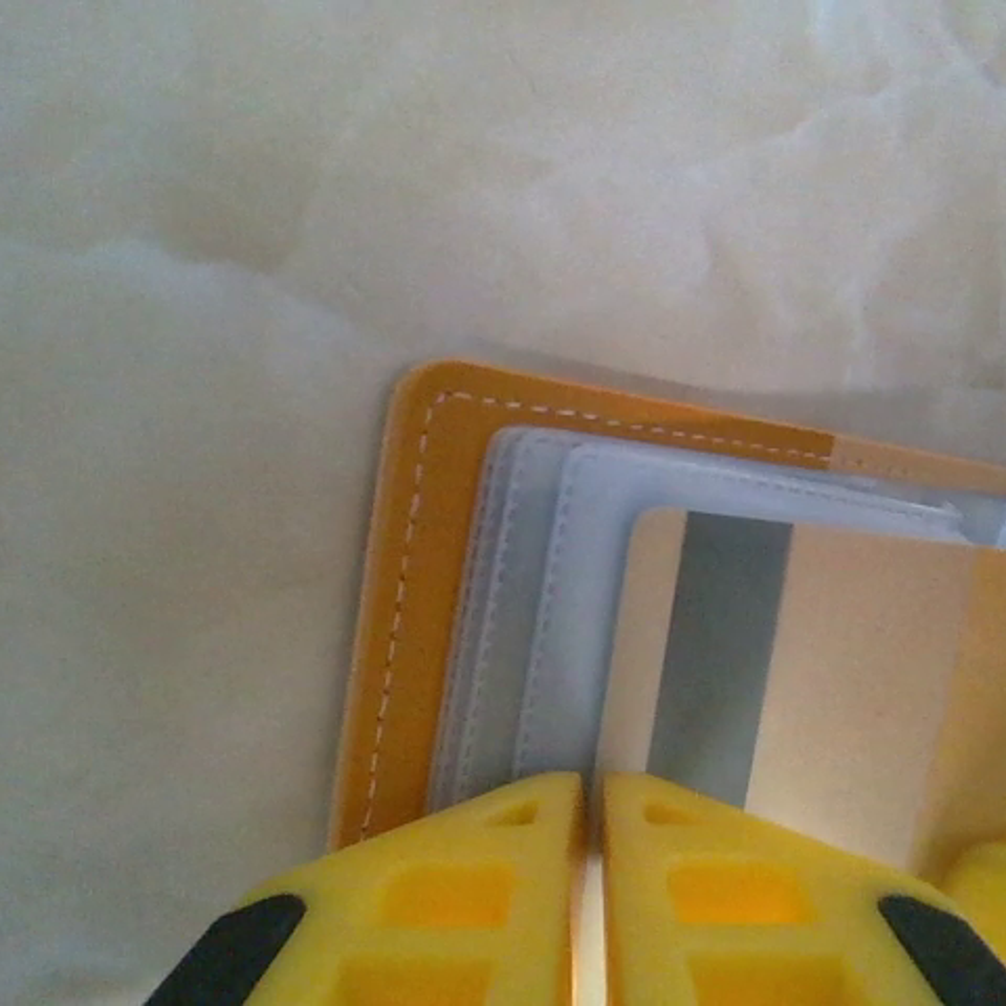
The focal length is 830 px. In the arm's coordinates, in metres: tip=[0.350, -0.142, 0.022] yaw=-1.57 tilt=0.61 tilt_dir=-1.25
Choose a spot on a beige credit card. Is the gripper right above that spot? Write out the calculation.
Beige credit card: pixel (830, 680)
Going straight down, the gripper lands at: (546, 771)
Error right in the image ≈ 0.024 m
Error up in the image ≈ 0.015 m
Image right, in the arm's axes = (cos(yaw), sin(yaw)) = (cos(-1.57), sin(-1.57)) = (0.001, -1.000)
Image up, in the arm's axes = (-sin(yaw), cos(yaw)) = (1.000, 0.001)
Move = error right × image right + error up × image up = 0.024 × (0.001, -1.000) + 0.015 × (1.000, 0.001) = (0.015, -0.024) m
Goal = tip + move = (0.350, -0.142) + (0.015, -0.024) = (0.365, -0.166) m
Length of the move = √(0.015² + (-0.024)²) = 0.028 m
Lined up (within 0.02 m)? 0.028 ≥ 0.02, so no
